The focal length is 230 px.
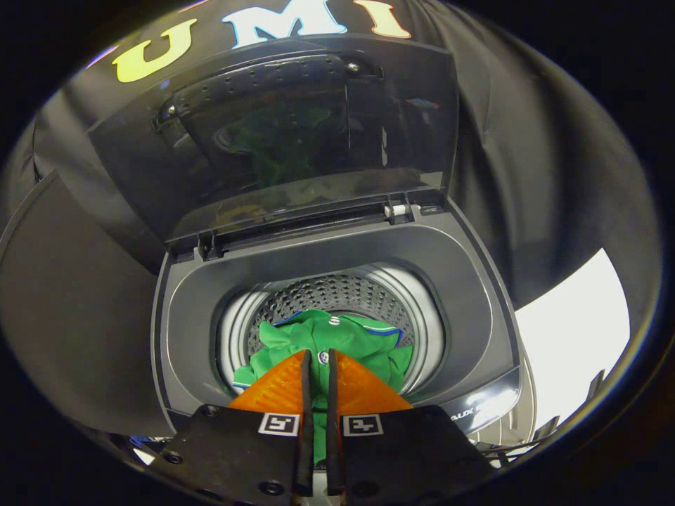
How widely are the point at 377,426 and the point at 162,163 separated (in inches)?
10.34

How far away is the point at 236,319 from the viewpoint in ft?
0.88

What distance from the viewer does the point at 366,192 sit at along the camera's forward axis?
242 millimetres

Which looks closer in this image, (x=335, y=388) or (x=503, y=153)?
(x=335, y=388)

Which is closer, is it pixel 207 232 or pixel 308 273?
pixel 207 232

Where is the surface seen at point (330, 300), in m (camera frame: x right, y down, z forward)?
(-0.008, 0.071, 0.293)

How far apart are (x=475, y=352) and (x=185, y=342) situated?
30.3 cm

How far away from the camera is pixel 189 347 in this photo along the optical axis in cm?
19.9

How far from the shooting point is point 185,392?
0.470 ft

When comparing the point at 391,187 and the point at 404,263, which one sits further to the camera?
the point at 404,263

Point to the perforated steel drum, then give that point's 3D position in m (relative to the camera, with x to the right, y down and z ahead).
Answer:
[327,292], at (-0.013, 0.058, 0.295)

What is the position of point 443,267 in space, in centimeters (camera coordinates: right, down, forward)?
(12.3, 1.8, 24.7)

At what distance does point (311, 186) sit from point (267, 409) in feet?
0.71

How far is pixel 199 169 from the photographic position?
174 millimetres

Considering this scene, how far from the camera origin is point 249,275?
0.885 ft

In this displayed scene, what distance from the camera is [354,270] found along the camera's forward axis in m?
0.30

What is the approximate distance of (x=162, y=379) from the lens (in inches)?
5.80

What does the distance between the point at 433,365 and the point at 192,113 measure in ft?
1.23

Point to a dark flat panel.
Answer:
(74, 309)

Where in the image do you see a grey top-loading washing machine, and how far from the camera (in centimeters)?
(474, 309), 19.7 centimeters
